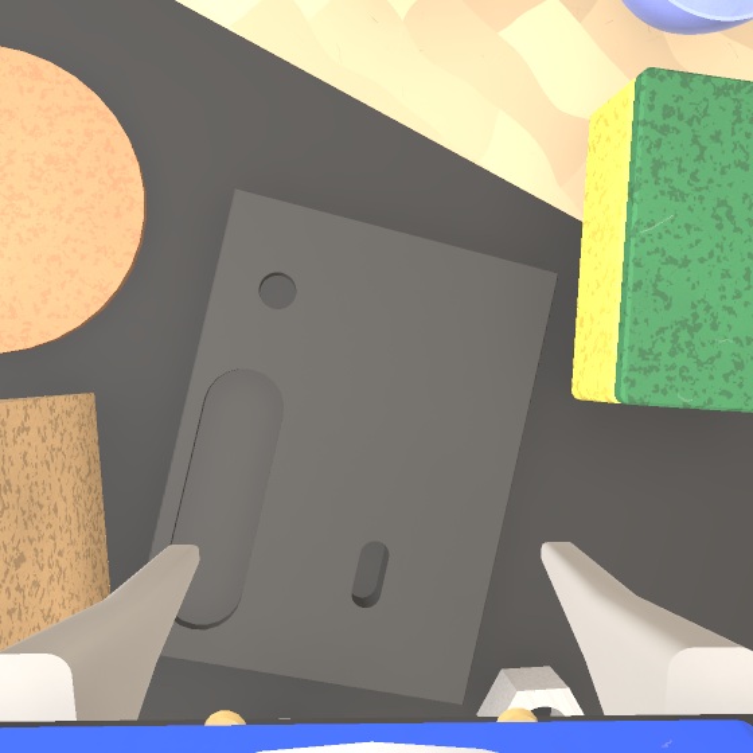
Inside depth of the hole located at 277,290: 0.3in
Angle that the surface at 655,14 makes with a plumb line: 17 deg
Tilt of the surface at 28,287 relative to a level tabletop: 0 deg
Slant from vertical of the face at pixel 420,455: 90 deg
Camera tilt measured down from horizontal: 82 deg
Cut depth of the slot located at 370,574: 0.4in
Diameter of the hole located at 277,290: 0.5in
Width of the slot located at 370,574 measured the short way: 0.4in
